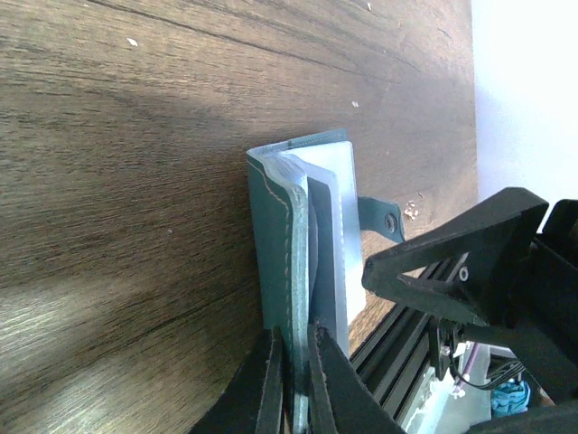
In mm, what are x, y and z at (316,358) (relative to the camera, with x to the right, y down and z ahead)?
(5, 28, 71)

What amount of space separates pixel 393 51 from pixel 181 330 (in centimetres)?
26.8

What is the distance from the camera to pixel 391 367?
0.28m

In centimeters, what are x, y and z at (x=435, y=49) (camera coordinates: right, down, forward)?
(16.0, -19.1, 39.2)

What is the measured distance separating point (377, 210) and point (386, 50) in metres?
0.16

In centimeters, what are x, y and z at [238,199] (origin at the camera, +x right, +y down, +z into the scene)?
(-2.2, -0.8, 14.3)

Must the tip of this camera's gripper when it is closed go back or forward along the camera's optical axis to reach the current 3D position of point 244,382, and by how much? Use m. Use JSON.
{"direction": "back", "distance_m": 0.032}

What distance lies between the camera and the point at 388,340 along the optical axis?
285 millimetres

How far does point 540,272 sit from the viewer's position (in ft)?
0.50

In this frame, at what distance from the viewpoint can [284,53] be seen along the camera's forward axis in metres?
0.17

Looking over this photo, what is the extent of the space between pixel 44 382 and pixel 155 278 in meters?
0.04

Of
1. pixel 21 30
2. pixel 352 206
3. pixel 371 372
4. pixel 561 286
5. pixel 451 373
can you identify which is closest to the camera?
pixel 21 30

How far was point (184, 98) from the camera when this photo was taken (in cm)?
12.1

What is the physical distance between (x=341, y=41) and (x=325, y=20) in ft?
0.06

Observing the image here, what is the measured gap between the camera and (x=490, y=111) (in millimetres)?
627

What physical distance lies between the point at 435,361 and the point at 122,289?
351mm

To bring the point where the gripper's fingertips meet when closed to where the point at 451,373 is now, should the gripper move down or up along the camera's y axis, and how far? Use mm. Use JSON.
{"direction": "down", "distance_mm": 149}

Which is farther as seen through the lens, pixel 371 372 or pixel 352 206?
pixel 371 372

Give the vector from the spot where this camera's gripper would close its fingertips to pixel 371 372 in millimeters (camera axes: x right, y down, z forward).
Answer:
(57, 77, 164)

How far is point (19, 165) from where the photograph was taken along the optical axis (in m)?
0.08

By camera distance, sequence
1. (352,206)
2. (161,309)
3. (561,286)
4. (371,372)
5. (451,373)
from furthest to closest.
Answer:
(451,373)
(371,372)
(352,206)
(561,286)
(161,309)

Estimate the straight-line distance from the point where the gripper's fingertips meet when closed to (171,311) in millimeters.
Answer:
47

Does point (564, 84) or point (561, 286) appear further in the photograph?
point (564, 84)

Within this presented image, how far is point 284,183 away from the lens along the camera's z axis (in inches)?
3.41

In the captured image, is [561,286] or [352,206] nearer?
[561,286]

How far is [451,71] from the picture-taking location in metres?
0.45

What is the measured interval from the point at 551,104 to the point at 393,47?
45.8 cm
